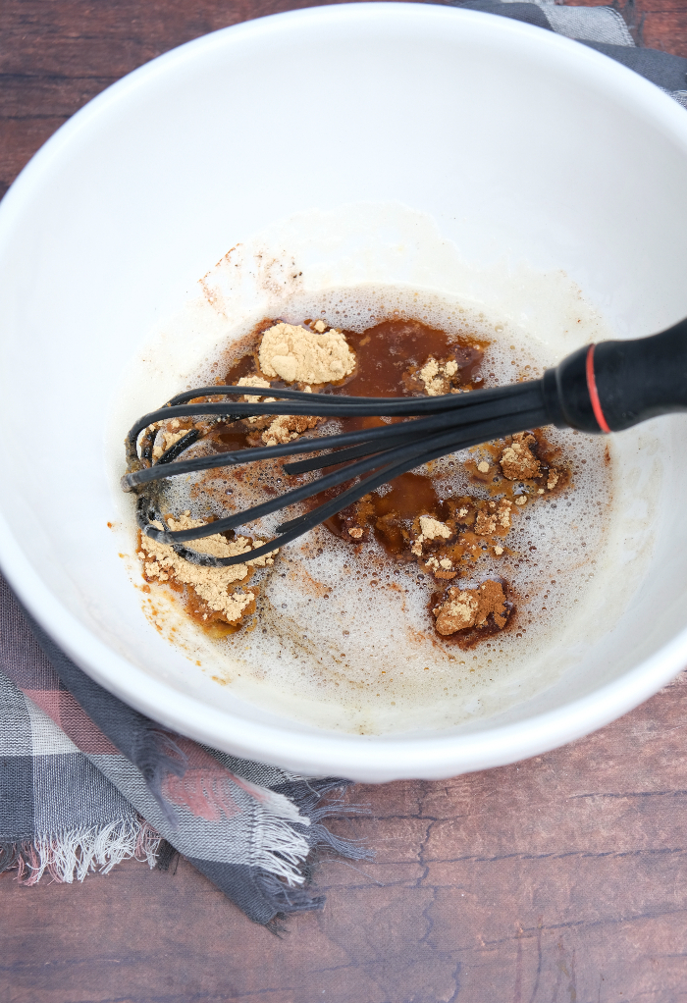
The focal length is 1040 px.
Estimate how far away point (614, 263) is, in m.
0.424
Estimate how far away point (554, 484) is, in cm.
43.1
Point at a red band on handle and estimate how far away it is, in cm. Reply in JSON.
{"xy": [595, 393], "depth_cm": 33.5}
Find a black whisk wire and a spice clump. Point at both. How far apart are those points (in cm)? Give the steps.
Black whisk wire: pixel (366, 452), depth: about 38.3 cm
Spice clump: pixel (200, 576), depth: about 40.7 cm
Offset across the image: about 7.9 cm
Depth offset = 40.7 - 38.3 = 2.4 cm
Total distance = sqrt(offset across the image^2 + depth offset^2) = sqrt(7.9^2 + 2.4^2) = 8.3 cm
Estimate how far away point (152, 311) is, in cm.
43.8
